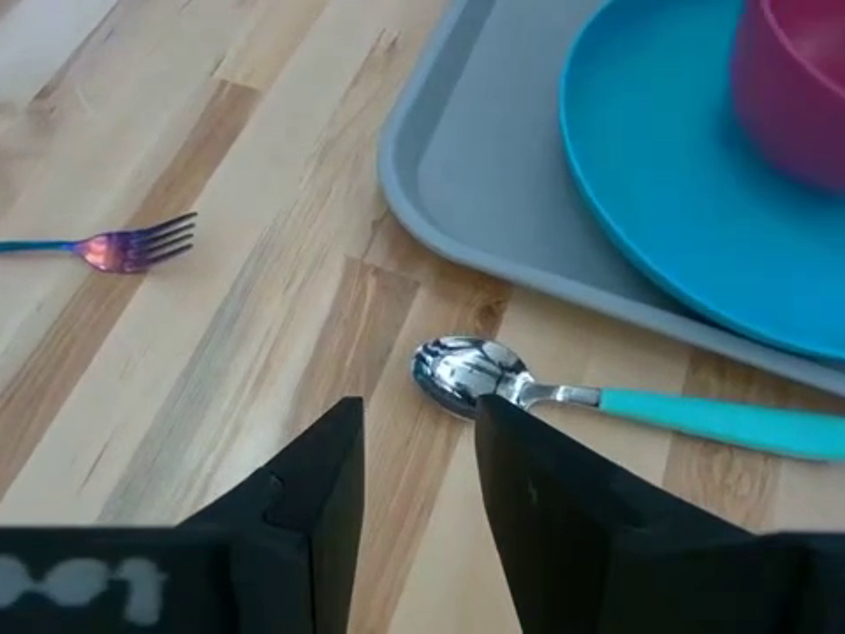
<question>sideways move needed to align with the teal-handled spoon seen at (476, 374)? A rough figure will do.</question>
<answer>I'd say 3 centimetres to the right.</answer>
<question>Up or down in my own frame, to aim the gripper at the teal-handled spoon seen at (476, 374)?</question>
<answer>Move the gripper down.</answer>
